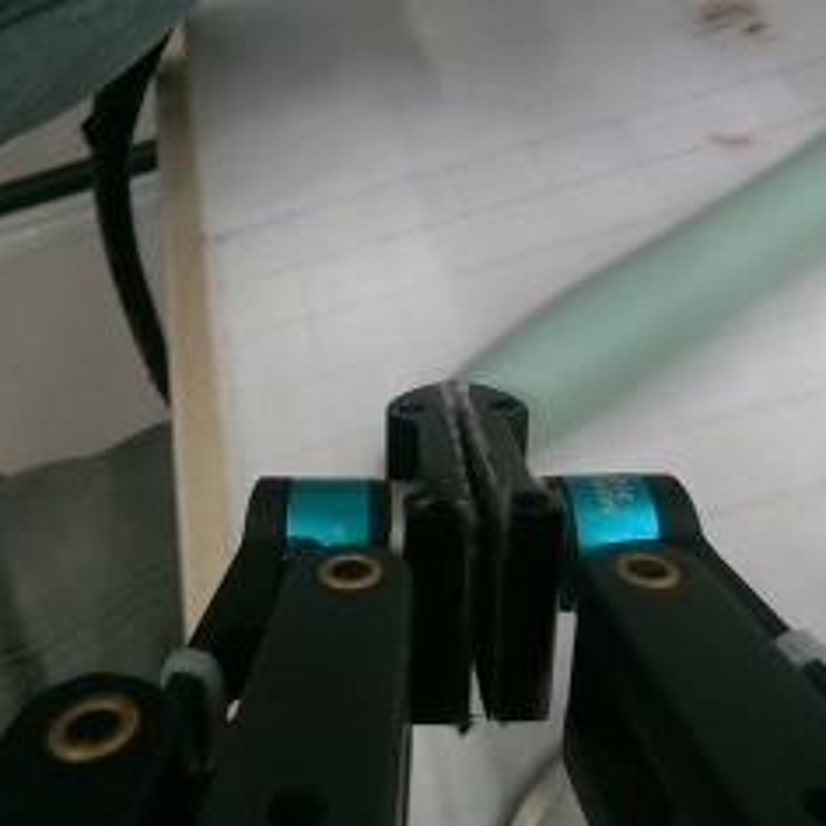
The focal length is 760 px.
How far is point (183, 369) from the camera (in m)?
0.201
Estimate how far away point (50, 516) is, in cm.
27.7
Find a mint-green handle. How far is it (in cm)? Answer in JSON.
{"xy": [652, 306], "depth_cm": 15.9}
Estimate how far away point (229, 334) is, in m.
0.203
